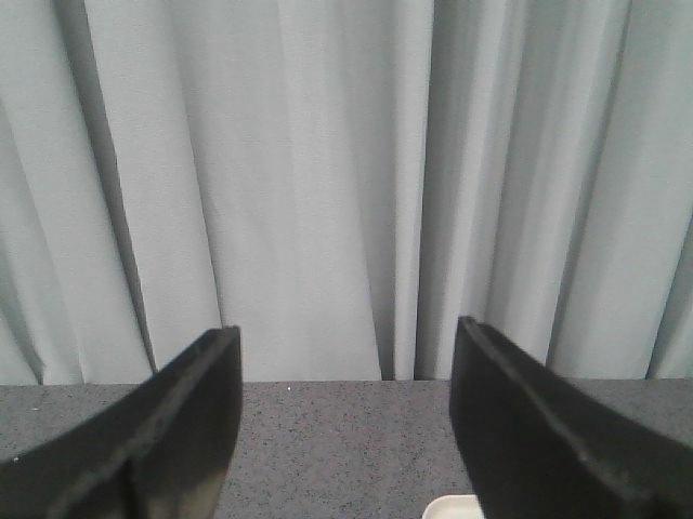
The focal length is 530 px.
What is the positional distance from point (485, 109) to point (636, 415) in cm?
40.6

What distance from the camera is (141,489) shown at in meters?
0.069

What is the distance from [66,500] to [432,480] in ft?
1.776

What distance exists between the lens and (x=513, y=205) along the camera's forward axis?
0.641m

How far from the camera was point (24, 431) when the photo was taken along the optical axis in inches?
23.02

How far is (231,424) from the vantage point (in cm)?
10.4

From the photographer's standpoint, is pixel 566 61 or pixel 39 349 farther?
pixel 39 349

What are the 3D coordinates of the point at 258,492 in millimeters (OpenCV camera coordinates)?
(-87, 251, 522)

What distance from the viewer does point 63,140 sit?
0.528 metres

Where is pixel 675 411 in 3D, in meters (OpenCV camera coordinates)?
(0.394, 0.212, 0.643)

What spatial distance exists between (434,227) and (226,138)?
26.3cm

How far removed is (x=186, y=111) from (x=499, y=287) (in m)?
0.432

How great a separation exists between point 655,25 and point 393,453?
0.534 meters

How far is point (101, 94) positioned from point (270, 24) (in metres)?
0.184

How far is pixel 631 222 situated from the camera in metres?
0.633

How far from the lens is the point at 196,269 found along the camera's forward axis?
0.594 meters

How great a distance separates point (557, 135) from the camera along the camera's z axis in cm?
58.0

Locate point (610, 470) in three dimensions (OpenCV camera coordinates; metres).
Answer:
(0.031, 0.028, 0.064)

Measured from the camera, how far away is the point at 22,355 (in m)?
0.643

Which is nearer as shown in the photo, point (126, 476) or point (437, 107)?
point (126, 476)

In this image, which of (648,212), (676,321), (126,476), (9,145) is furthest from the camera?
(676,321)

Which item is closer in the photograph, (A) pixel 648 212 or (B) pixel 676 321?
(A) pixel 648 212

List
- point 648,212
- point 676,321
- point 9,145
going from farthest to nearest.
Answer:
point 676,321 → point 648,212 → point 9,145
